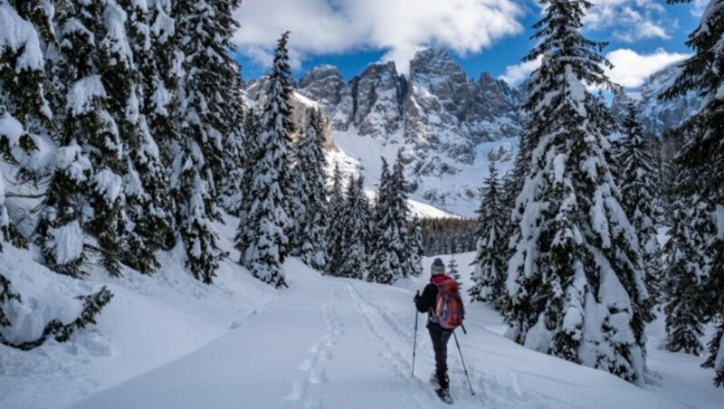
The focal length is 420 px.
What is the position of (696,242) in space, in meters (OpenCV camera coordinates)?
(16.83, 1.89, 20.89)

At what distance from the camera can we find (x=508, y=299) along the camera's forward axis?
14188 mm

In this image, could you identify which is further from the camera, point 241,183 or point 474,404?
point 241,183

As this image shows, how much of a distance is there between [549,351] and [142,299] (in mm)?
11080

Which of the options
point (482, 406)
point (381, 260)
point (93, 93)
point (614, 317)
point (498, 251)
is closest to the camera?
point (482, 406)

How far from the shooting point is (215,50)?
18.0 m

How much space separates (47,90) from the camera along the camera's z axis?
245 inches

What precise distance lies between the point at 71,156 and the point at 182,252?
30.2 feet

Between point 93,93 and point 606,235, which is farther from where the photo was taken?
point 606,235

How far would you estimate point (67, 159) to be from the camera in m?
7.32

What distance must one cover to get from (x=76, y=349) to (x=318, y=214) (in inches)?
1520

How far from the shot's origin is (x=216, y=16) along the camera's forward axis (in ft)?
61.0

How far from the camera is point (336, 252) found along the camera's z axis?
5956 cm

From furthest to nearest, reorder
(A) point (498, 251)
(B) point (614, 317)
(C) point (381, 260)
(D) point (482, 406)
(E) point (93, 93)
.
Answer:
1. (C) point (381, 260)
2. (A) point (498, 251)
3. (B) point (614, 317)
4. (E) point (93, 93)
5. (D) point (482, 406)

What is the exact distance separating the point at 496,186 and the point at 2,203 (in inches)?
1406

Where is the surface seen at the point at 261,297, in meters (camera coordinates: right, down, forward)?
(-4.63, 4.25, 19.03)

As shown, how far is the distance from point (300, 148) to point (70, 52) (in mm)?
33791

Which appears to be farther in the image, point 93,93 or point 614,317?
point 614,317

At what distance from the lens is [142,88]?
10.9m

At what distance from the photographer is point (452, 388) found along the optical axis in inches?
280

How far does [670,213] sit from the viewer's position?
50.0 meters

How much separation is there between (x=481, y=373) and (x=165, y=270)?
426 inches

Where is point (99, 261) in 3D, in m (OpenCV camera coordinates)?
(-6.05, 1.30, 9.55)
